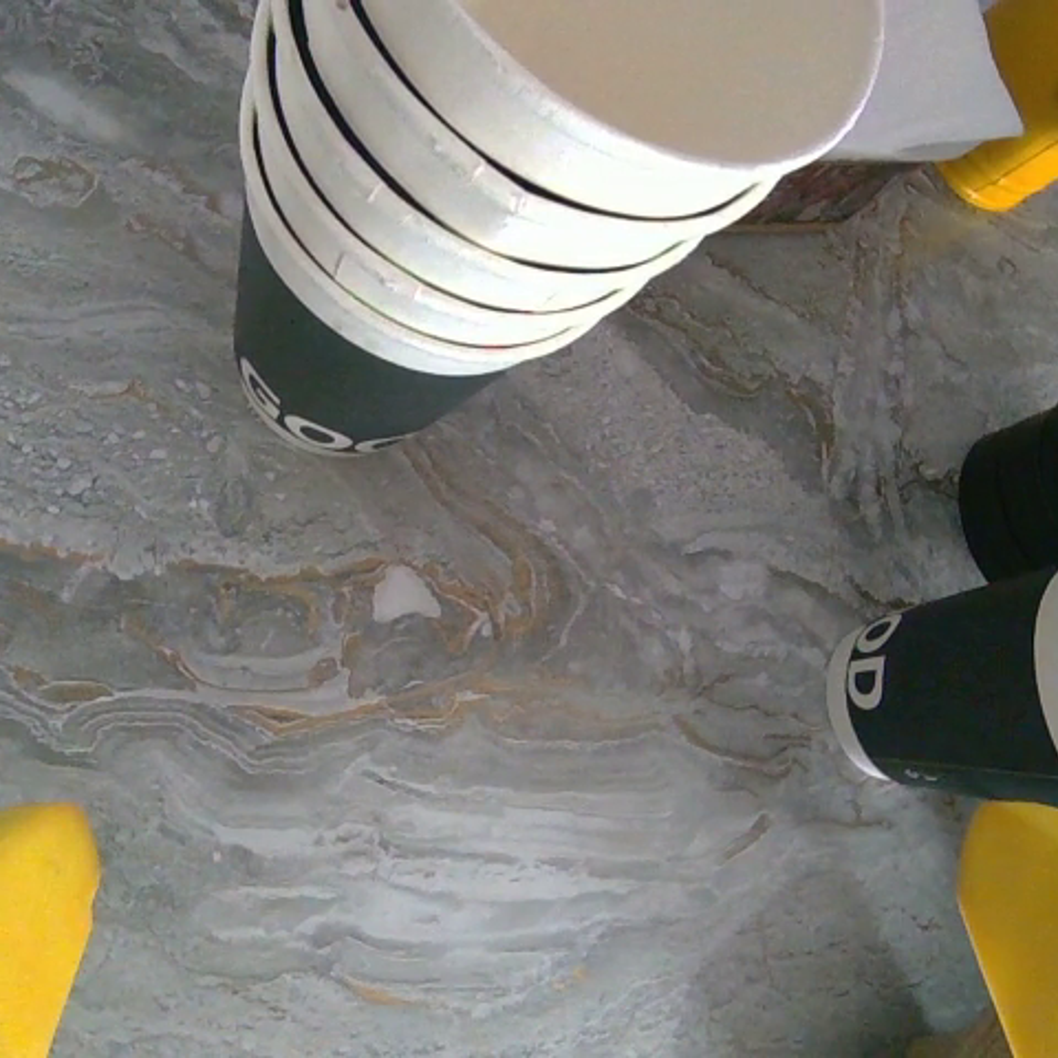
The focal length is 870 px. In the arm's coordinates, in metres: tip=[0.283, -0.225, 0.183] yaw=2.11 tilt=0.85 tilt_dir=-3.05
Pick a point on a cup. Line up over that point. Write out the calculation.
Cup: pixel (1032, 695)
Going straight down, the gripper lands at: (257, 821)
Offset right in the picture ≈ 0.197 m
Offset up in the picture ≈ 0.034 m
Picture right, in the arm's axes = (cos(yaw), sin(yaw)) = (cos(2.11), sin(2.11)) = (-0.513, 0.858)
Picture up, in the arm's axes = (-sin(yaw), cos(yaw)) = (-0.858, -0.513)
Move = offset right × picture right + offset up × picture up = 0.197 × (-0.513, 0.858) + 0.034 × (-0.858, -0.513) = (-0.130, 0.152) m
Goal = tip + move = (0.283, -0.225) + (-0.130, 0.152) = (0.153, -0.073) m
Length of the move = √((-0.130)² + 0.152²) = 0.200 m
Already lined up (within 0.02 m)? 0.200 ≥ 0.02, so no
